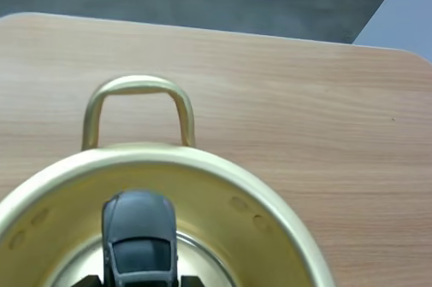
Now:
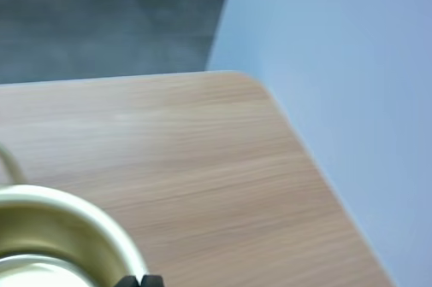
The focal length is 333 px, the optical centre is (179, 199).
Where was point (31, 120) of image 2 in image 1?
[175, 70]
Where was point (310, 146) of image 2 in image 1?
out of view
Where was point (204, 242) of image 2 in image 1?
[358, 256]
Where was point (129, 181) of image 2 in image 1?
[278, 163]
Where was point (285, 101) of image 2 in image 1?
out of view
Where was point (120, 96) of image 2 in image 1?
[274, 59]
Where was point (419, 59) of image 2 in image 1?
out of view
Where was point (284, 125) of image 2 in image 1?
out of view
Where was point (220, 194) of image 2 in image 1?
[380, 201]
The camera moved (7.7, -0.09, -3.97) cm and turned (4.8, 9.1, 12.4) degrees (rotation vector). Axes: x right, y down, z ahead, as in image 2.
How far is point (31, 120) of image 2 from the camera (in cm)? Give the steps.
Same point in image 1: (175, 70)
Lens distortion: small
With the camera's turn undone = (175, 70) rotated by (-4.8, -9.1, -12.4) degrees = (98, 108)
Parallax in x = 98 - 31 = 67 px
Pixels from centre = 98 - 179 = -81 px
Depth = (focal length * move right - pixels from centre * move ahead) / parallax = (333 * 7.7 - (-81) * (-3.97)) / 67 = (2564.1 - 321.57) / 67 = 2242.53 / 67 = 33.5 cm
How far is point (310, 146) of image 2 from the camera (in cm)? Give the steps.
Same point in image 1: out of view, so can't triangulate
Depth by eye: about 38.2 cm
